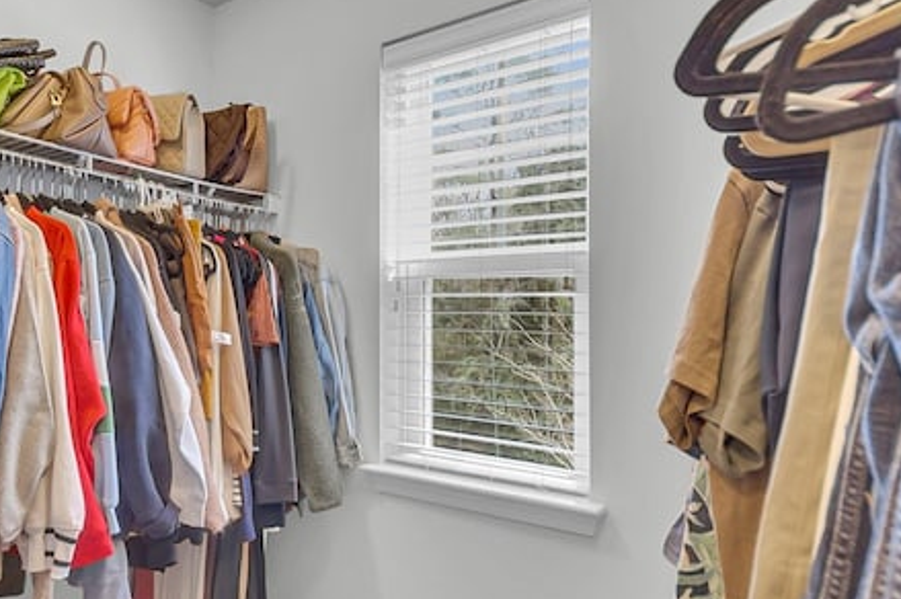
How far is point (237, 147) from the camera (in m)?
1.990
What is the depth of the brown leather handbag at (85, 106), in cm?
156.2
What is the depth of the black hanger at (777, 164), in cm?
59.5
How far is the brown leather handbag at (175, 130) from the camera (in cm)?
185.4
